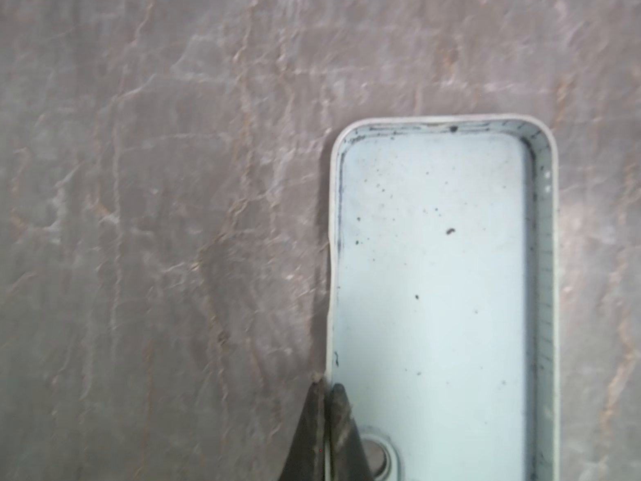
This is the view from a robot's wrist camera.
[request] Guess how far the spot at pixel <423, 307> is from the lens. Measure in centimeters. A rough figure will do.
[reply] The spot at pixel <423, 307> sits about 10 centimeters away.
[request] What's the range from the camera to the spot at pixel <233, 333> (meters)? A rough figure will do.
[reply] Approximately 0.12 meters.
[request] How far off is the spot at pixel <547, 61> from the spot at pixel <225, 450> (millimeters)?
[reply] Approximately 186 millimeters.
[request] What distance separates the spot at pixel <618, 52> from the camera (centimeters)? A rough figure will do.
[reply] Approximately 9 centimeters.
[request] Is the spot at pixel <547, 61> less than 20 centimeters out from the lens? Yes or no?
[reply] yes
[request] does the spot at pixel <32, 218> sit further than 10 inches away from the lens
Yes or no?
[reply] no
